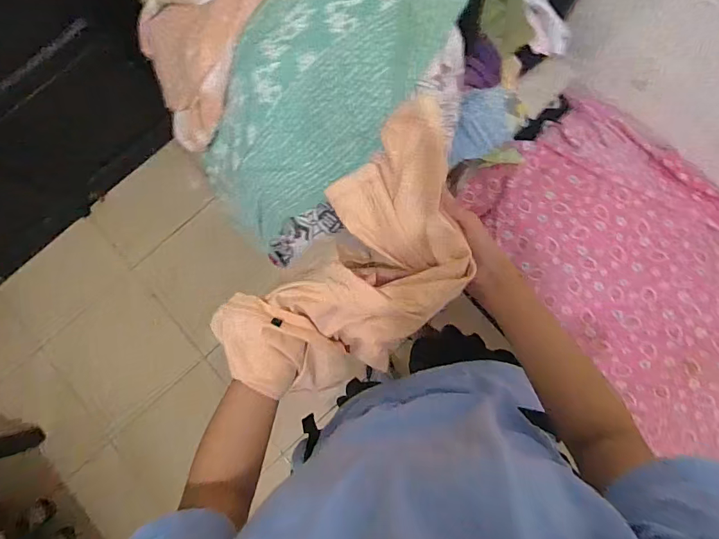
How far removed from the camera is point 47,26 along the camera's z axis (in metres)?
1.132

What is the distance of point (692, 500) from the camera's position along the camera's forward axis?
289mm

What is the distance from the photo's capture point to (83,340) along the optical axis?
1585 mm

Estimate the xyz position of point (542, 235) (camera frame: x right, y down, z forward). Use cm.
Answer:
(34.5, -6.3, 82.6)

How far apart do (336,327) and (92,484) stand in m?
1.489

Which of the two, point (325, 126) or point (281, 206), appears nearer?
point (325, 126)

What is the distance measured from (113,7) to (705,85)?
1465 mm

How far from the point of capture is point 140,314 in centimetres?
159.4

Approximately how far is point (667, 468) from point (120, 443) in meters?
1.663

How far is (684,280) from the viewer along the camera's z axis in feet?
2.543

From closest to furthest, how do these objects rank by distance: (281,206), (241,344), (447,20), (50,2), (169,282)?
(241,344) < (447,20) < (281,206) < (50,2) < (169,282)

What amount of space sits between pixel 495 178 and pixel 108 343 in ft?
4.750

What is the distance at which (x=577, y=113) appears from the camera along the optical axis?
93.2 cm

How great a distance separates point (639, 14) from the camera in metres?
0.827

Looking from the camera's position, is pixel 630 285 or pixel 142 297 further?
pixel 142 297

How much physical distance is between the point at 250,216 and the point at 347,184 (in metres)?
0.522

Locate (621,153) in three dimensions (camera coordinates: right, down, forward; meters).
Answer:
(0.516, -0.230, 0.866)

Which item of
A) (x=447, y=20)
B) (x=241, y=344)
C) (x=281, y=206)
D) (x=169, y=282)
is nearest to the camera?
(x=241, y=344)

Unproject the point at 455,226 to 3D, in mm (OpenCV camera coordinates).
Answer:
(104, -47, 477)

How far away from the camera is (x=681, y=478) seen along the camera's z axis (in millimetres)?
308

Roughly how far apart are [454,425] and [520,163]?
2.119 feet

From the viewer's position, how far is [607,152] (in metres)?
0.863

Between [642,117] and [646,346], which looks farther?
[642,117]
